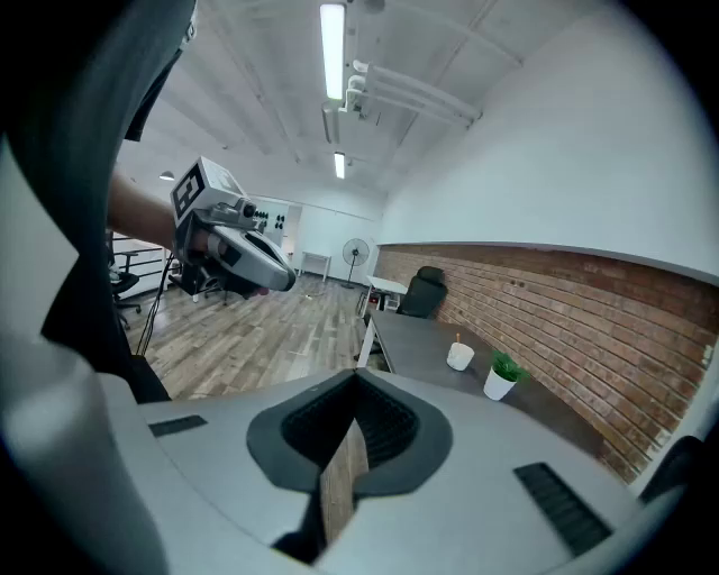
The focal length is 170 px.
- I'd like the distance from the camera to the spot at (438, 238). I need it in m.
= 1.65
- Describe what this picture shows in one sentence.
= A wide-angle view over a gripper shows an office-like room with a dark table holding a potted plant and a white container, a brick wall on the right, and a person's arm with another gripper-like device on the left.
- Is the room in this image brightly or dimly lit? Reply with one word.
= Brightly
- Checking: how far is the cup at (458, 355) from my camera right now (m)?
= 0.61
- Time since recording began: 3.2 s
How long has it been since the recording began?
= 3.2 seconds
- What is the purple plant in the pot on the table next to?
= The plant is green, not purple, and it is next to a small white container.
